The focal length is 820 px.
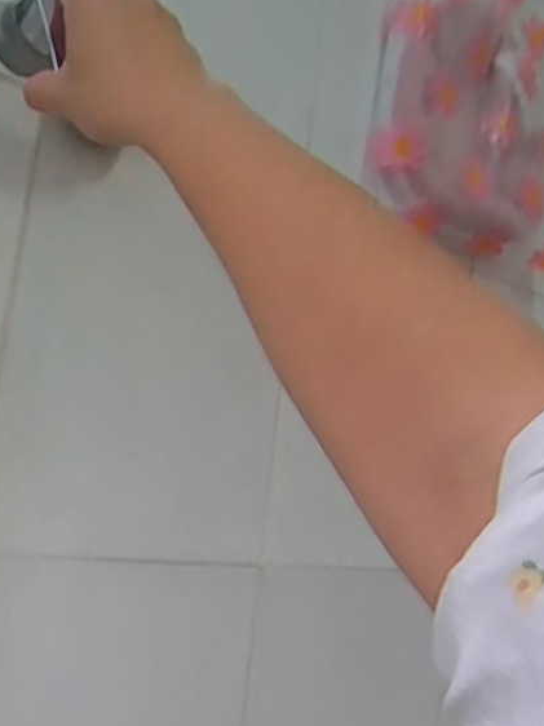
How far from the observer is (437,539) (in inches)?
9.22

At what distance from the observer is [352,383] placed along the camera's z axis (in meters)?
0.264

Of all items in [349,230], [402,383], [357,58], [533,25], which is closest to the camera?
[402,383]

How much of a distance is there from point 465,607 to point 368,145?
2.087 feet

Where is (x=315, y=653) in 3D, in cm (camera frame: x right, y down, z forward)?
(3.5, 23.1, 65.7)

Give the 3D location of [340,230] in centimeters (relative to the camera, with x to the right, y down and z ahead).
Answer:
(2.4, -4.6, 28.1)

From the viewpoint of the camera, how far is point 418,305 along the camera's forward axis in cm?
25.4

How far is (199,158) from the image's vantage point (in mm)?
331

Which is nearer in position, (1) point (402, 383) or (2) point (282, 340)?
(1) point (402, 383)

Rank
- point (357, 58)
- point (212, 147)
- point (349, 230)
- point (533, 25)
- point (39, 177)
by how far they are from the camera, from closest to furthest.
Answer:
point (349, 230), point (212, 147), point (39, 177), point (357, 58), point (533, 25)

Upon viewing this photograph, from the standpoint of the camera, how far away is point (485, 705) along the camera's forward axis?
0.198 meters

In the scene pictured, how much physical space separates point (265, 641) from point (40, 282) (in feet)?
1.096

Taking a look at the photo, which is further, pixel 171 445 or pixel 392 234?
pixel 171 445

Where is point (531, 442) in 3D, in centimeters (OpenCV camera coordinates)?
(6.5, 2.0, 20.4)

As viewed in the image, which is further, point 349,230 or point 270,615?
point 270,615

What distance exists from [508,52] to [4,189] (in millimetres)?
569

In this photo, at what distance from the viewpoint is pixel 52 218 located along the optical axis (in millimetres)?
591

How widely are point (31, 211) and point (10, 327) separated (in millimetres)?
83

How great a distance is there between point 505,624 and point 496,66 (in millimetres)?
791

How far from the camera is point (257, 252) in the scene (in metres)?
0.301

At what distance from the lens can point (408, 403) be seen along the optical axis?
0.246 meters

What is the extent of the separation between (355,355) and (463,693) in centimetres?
10.6

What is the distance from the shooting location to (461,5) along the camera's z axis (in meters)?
0.821
